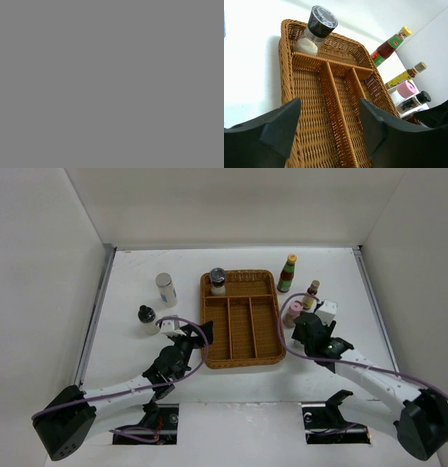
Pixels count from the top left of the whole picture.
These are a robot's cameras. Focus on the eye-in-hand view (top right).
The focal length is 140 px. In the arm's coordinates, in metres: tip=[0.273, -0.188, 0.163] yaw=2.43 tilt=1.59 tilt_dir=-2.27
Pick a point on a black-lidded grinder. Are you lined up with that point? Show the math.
Black-lidded grinder: pixel (315, 31)
Spot straight below the gripper: (288, 140)
Error right in the picture ~ -0.018 m, after correcting for the viewing angle (in raw pixels, the point is right of the landing spot)
Error up in the picture ~ 0.191 m
Picture right, in the arm's axes = (cos(yaw), sin(yaw)) = (cos(2.43), sin(2.43)) = (-0.757, 0.653)
Picture up, in the arm's axes = (-sin(yaw), cos(yaw)) = (-0.653, -0.757)
Move = error right * picture right + error up * picture up = -0.018 * (-0.757, 0.653) + 0.191 * (-0.653, -0.757) = (-0.111, -0.156) m
Goal = tip + move = (0.273, -0.188) + (-0.111, -0.156) = (0.162, -0.344) m
Length of the move = sqrt((-0.111)**2 + (-0.156)**2) = 0.191 m
Lined up (within 0.02 m)? 0.191 >= 0.02, so no
